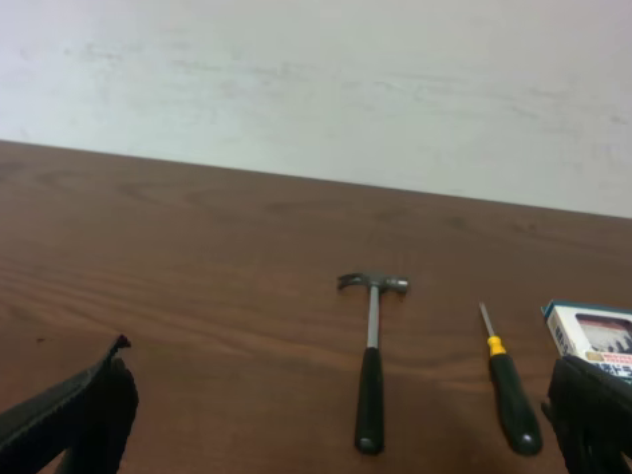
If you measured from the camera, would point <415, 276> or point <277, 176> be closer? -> point <415, 276>
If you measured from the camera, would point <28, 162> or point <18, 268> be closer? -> point <18, 268>
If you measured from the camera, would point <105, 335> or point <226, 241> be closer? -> point <105, 335>
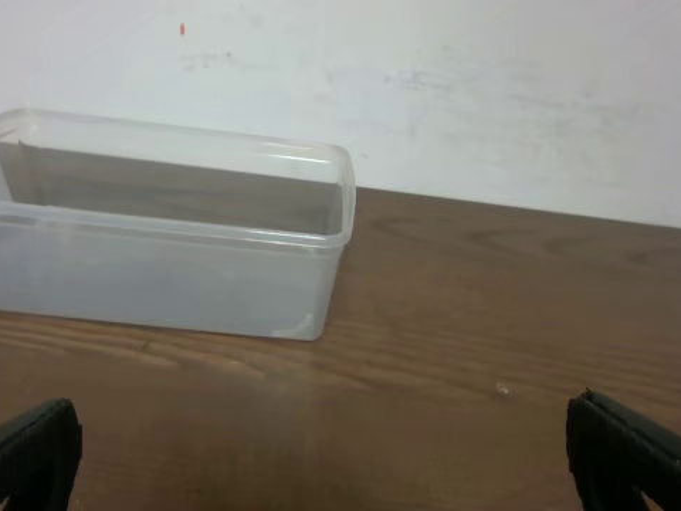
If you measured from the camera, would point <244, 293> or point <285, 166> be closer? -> point <244, 293>
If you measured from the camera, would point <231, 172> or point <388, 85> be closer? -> point <231, 172>
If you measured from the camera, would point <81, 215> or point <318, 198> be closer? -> point <81, 215>
